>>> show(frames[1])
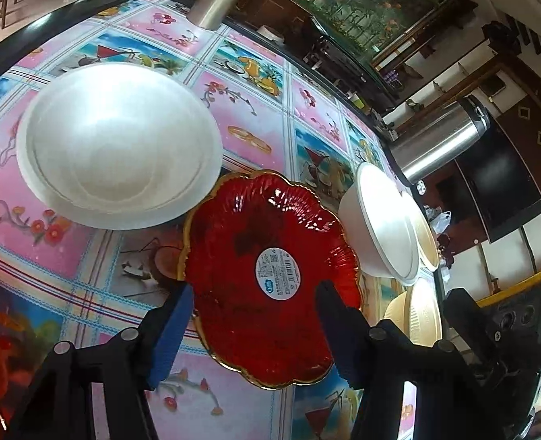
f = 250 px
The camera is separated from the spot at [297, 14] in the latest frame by two thousand one hundred thirty-eight millimetres.
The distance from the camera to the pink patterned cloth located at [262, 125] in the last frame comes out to two hundred seventy-six millimetres.
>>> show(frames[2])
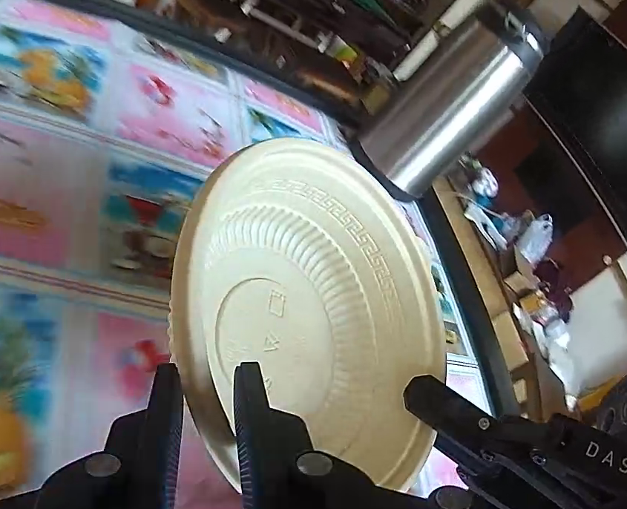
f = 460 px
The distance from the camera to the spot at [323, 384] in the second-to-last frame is one hundred seventy-eight millimetres.
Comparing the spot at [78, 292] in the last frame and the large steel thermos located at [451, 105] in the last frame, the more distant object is the large steel thermos located at [451, 105] in the last frame.
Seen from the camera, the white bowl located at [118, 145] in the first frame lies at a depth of one hundred fifty-four millimetres.
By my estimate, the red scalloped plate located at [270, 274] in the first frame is one hundred ninety-two millimetres from the camera.
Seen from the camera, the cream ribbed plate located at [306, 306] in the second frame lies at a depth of two hundred three millimetres.
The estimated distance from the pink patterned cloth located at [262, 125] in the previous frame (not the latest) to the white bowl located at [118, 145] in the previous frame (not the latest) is one hundred sixty-nine millimetres.
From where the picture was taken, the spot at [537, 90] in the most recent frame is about two thousand two hundred ninety-eight millimetres away.
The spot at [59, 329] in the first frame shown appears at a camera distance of eighty-seven millimetres.
